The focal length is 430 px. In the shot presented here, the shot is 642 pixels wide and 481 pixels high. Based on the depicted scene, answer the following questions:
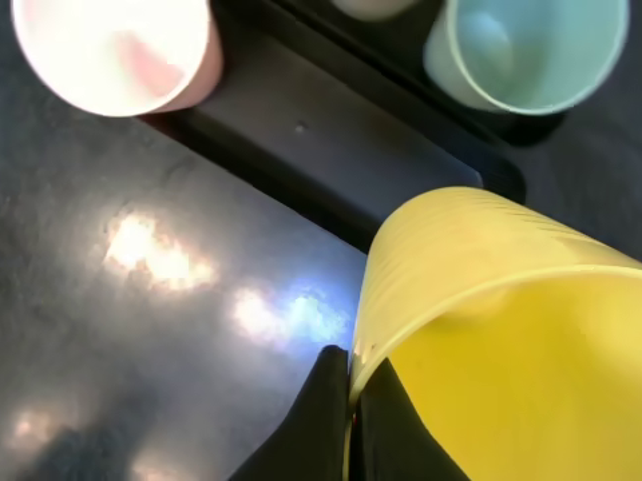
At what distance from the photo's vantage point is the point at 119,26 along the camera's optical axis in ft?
0.795

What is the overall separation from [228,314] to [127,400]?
95 mm

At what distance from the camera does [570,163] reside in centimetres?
28.3

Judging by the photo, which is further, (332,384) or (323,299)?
(323,299)

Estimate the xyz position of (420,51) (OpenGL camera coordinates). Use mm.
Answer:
(61, 115, -260)

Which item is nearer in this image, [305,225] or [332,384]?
[332,384]

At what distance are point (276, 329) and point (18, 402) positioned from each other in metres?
0.185

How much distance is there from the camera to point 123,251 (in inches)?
11.09

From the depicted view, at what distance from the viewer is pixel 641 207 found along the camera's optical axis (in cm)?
29.3

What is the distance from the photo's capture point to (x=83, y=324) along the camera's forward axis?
290mm

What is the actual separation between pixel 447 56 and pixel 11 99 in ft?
0.823

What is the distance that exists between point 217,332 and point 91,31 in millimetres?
189

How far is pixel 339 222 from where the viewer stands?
0.922 ft

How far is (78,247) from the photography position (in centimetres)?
28.0

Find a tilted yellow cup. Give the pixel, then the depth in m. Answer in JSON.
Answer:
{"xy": [539, 361], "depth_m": 0.136}

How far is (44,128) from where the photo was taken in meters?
0.264

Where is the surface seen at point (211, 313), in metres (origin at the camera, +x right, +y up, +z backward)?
(-0.073, -0.049, -0.292)

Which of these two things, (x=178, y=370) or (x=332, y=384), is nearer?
(x=332, y=384)
